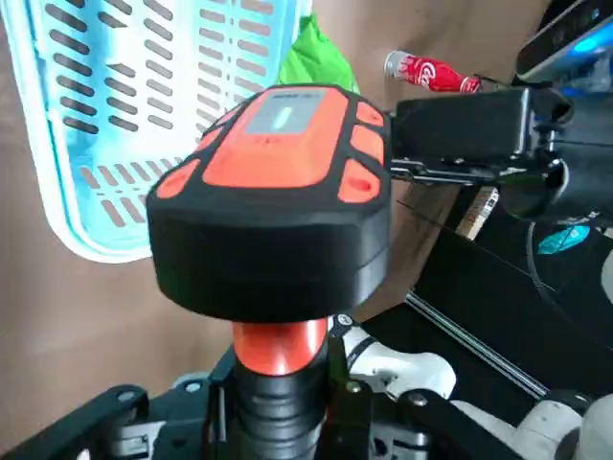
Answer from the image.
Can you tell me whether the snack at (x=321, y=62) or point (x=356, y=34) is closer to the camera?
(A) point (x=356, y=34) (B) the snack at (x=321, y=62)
B
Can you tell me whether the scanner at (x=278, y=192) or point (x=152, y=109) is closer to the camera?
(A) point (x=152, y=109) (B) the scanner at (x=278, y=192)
B
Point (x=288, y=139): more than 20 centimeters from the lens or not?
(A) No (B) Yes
A
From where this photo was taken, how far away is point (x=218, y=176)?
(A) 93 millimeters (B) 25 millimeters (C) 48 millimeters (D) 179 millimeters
A
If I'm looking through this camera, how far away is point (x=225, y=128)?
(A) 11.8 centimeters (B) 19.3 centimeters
A
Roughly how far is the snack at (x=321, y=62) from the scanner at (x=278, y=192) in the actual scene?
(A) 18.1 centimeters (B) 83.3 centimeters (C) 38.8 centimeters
A
